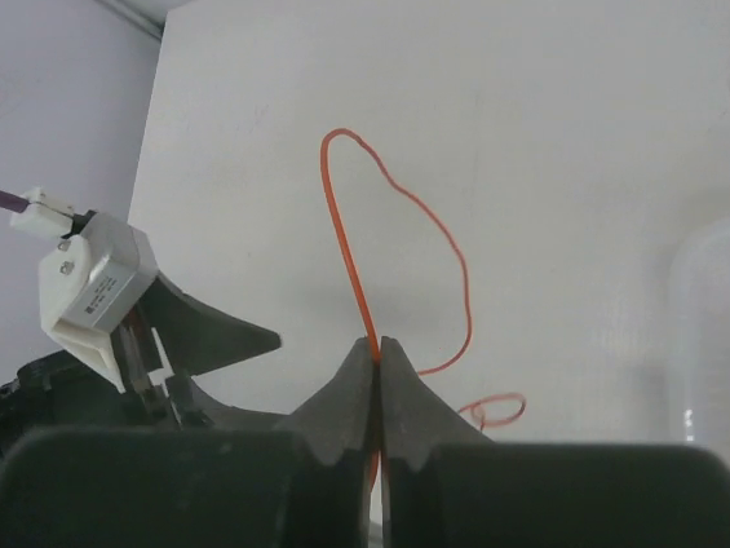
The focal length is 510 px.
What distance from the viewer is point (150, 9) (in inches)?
34.94

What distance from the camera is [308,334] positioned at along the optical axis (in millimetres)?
579

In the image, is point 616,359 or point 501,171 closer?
point 616,359

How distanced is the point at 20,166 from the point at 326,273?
20.67 inches

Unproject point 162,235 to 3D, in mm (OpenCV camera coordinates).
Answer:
(-306, -57, 769)

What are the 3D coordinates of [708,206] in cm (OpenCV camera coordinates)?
(27.1, -5.4, 38.9)

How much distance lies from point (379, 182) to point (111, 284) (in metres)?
0.391

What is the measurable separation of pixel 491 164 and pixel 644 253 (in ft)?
0.543

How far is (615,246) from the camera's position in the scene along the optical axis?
420mm

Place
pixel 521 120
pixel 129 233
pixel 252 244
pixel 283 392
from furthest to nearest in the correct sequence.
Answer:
pixel 252 244 > pixel 283 392 > pixel 521 120 > pixel 129 233

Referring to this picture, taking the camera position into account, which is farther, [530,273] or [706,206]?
[530,273]

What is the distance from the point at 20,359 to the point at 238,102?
50.4cm

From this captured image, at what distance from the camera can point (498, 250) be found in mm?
476

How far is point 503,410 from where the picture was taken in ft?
1.451

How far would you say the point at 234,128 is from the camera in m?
0.724

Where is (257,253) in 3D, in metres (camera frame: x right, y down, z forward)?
(-0.137, -0.025, 0.650)

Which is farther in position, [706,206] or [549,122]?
[549,122]

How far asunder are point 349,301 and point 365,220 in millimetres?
93

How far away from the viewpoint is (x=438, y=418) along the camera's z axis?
85 millimetres

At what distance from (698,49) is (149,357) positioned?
1.575 feet

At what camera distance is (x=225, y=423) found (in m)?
0.230

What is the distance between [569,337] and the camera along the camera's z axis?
16.72 inches

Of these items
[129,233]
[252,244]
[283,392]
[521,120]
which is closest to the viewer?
[129,233]
